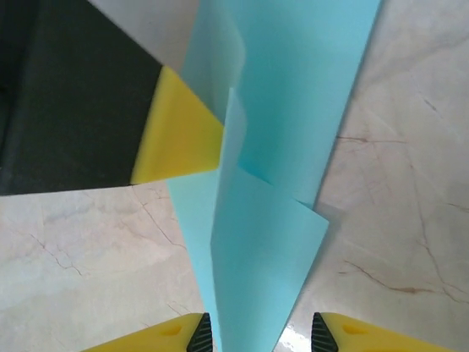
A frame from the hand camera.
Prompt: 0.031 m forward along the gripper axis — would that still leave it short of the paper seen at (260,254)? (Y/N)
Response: Y

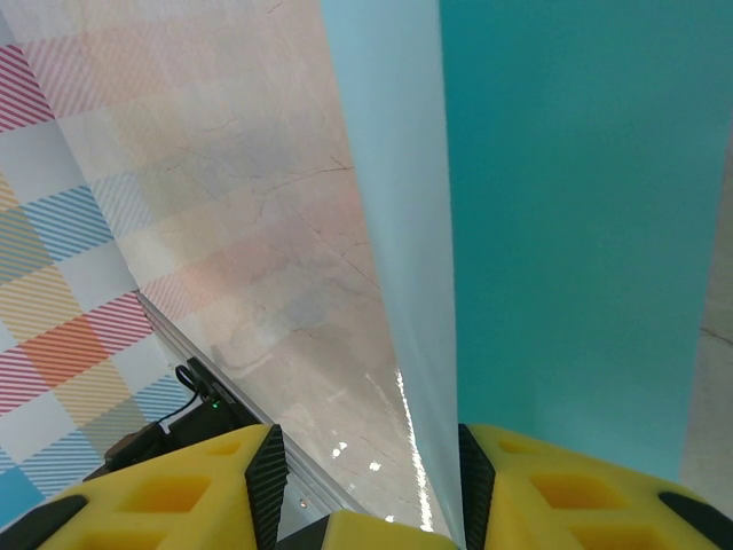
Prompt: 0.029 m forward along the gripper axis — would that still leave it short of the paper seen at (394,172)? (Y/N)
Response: Y

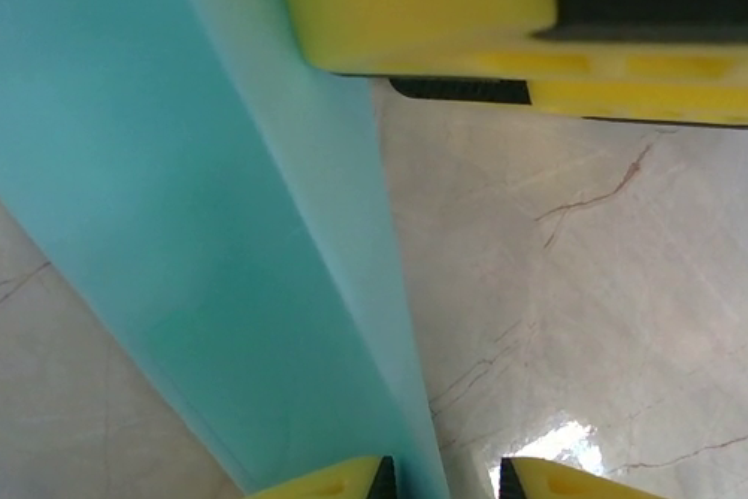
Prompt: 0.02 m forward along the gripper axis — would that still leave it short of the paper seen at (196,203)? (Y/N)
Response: N

